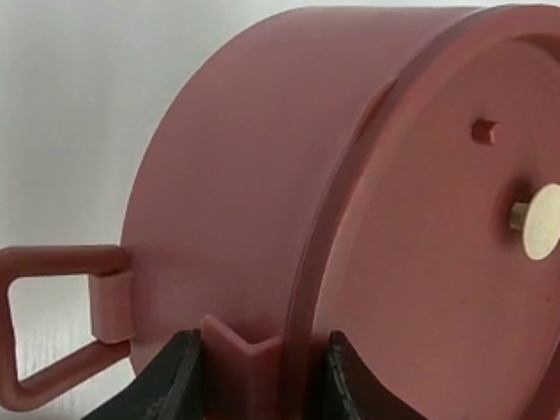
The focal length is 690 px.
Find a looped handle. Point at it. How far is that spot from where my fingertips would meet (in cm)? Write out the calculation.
Where the fingertips would meet: at (259, 349), depth: about 14.9 cm
Looped handle: at (98, 260), depth: about 16.3 cm
Forward = object depth - fingertip depth = 16.3 - 14.9 = 1.4 cm
Right of the fingertips: about -3.8 cm
Down from the fingertips: about -1.9 cm
Distance = sqrt(forward^2 + right^2 + down^2) = sqrt(1.4^2 + (-3.8)^2 + (-1.9)^2) = 4.5 cm
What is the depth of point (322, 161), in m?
0.131
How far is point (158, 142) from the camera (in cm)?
16.4
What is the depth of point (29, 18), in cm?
31.7
